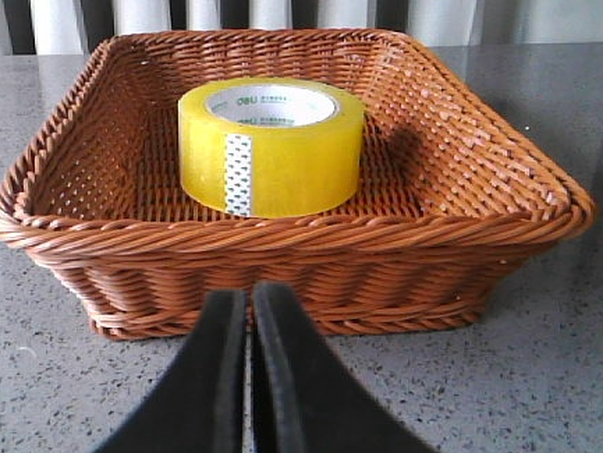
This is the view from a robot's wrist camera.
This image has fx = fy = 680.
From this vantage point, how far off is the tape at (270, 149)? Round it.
The tape at (270, 149) sits about 14 in away.
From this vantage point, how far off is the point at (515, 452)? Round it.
The point at (515, 452) sits about 10 in away.
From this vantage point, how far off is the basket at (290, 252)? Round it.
The basket at (290, 252) sits about 10 in away.
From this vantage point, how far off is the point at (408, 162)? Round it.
The point at (408, 162) sits about 18 in away.
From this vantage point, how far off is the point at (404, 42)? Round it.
The point at (404, 42) sits about 21 in away.
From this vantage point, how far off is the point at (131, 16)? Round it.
The point at (131, 16) sits about 28 in away.
